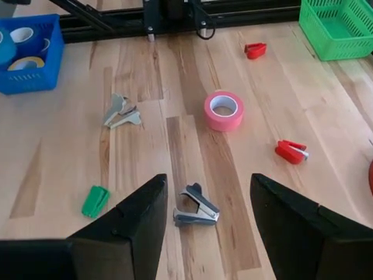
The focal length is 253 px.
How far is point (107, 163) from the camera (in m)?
0.363
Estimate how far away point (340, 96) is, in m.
0.426
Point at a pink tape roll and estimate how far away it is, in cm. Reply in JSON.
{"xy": [224, 109], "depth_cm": 41.2}
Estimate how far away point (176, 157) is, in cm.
36.7
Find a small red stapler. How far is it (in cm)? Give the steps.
Location: (291, 150)
Edges: (275, 147), (308, 157)
Apparent size = sqrt((308 - 275)^2 + (157 - 147)^2) = 34 px
Actual size ≈ 4.6 cm
Distance = focal length * actual size / apparent size = 253 * 4.6 / 34 = 34.2 cm
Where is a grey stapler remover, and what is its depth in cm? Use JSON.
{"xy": [203, 218], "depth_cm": 30.3}
